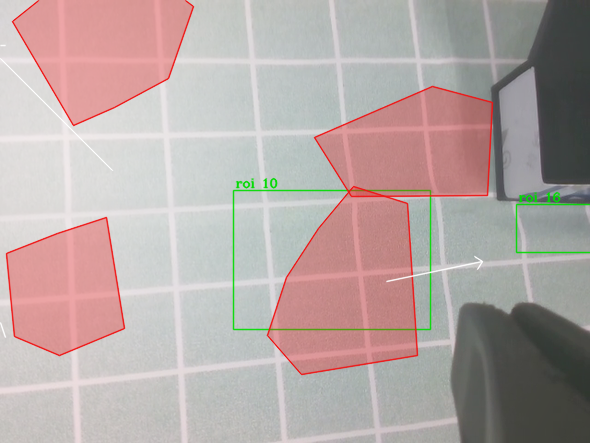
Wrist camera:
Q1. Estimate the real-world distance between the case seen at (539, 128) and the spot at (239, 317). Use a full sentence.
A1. Going straight from the case seen at (539, 128) to the spot at (239, 317) covers 7 in.

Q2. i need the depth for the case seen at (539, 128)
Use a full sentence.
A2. The case seen at (539, 128) is at a depth of 11 in.

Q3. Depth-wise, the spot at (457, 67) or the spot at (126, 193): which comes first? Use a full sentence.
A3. Of the spot at (457, 67) and the spot at (126, 193), nearest the camera position is the spot at (126, 193).

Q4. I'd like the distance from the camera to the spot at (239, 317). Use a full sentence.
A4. The z-distance from the camera to the spot at (239, 317) is 11 in.

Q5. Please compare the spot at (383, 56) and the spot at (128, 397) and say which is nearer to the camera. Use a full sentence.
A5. From the camera's viewpoint, the closer of the spot at (383, 56) and the spot at (128, 397) is the spot at (128, 397).

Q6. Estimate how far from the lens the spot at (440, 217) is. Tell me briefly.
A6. The spot at (440, 217) sits 12 in from the camera.

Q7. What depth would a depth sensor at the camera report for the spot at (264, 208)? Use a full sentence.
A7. Looking through the camera, the spot at (264, 208) is about 11 in away.

